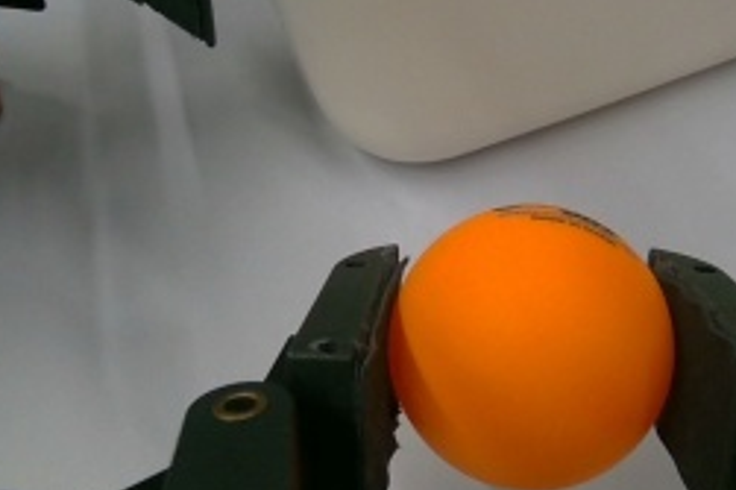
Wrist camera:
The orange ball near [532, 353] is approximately 1.3 inches in width.
